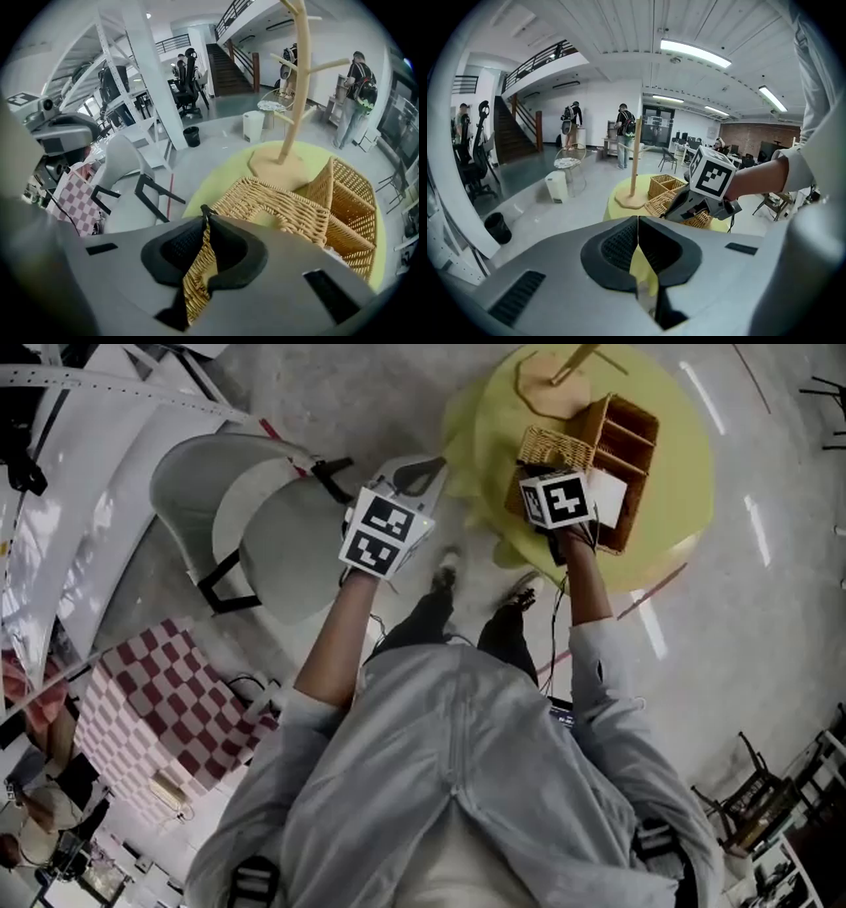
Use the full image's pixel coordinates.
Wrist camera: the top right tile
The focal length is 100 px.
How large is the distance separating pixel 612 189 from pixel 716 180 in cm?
176.9

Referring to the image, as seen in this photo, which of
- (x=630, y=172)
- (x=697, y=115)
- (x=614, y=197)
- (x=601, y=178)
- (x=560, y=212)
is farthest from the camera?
(x=697, y=115)

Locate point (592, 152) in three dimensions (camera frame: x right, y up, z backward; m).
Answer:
(-1.376, 0.489, -2.908)

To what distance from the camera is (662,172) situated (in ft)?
9.17

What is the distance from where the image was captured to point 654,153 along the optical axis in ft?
16.81

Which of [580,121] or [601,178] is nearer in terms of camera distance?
[601,178]

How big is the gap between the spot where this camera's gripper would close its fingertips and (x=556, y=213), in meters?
1.51

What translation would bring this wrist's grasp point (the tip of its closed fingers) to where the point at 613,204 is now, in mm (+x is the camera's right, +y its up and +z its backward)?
(-110, -102, -294)

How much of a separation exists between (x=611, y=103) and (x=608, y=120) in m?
0.55

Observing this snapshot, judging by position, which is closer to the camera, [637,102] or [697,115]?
[637,102]

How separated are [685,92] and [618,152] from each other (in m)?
3.53

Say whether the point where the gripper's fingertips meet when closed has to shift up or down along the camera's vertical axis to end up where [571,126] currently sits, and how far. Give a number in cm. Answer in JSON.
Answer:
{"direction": "up", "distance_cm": 131.9}

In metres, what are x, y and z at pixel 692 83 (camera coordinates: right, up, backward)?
(1.797, 2.694, -2.344)

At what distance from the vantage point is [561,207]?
1146 mm

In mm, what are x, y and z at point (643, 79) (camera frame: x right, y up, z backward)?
(215, 3009, -2721)

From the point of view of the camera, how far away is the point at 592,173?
86.84 inches

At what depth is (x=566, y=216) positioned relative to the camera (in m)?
1.02

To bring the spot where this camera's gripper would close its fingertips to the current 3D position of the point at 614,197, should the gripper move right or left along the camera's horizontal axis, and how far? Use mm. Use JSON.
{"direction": "left", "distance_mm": 113}

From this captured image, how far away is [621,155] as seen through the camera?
8.278 feet

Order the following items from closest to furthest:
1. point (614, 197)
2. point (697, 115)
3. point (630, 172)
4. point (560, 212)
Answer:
1. point (614, 197)
2. point (560, 212)
3. point (630, 172)
4. point (697, 115)

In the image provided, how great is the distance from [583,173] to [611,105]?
8.031 feet

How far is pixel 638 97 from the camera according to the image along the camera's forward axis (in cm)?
289.0

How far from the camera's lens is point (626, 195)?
448 millimetres

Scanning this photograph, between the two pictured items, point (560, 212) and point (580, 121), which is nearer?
point (560, 212)

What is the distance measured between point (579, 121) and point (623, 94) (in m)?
1.85

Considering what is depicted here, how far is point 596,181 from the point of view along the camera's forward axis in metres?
1.93

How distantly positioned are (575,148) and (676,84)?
4165 millimetres
